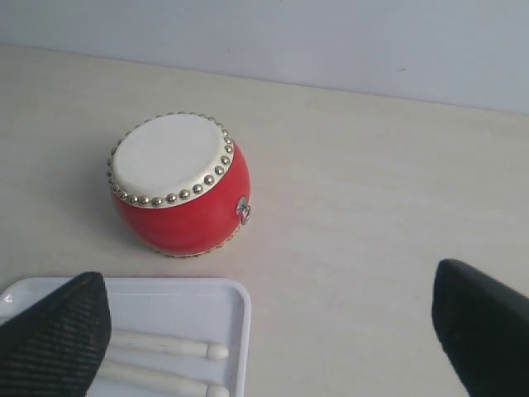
<question>left or right of the gripper, the tray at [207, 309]?</question>
<answer>Left, no doubt.</answer>
<question>From fingertips to the drum, what's the distance?</question>
<answer>roughly 25.9 cm</answer>
<question>up or down in the cam view to aim at the tray</question>
<answer>Shift down, then it points at the tray.</answer>
<question>Please tell me the depth of the tray as seen from the camera.</question>
<answer>Its depth is about 39.3 cm.</answer>
